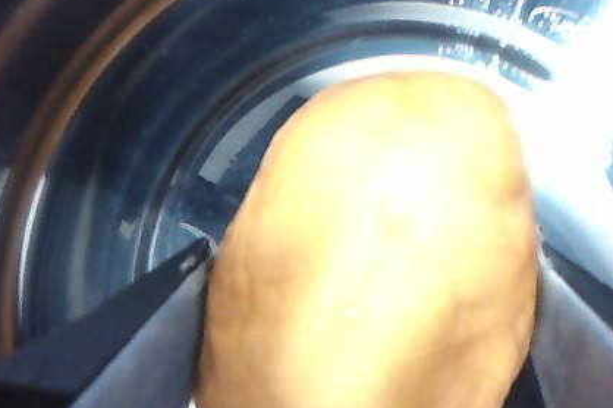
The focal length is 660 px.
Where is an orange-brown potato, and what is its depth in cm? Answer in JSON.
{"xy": [379, 188], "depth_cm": 10.3}
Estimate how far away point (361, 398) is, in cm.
9.1
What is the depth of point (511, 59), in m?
0.172
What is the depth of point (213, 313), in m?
0.109
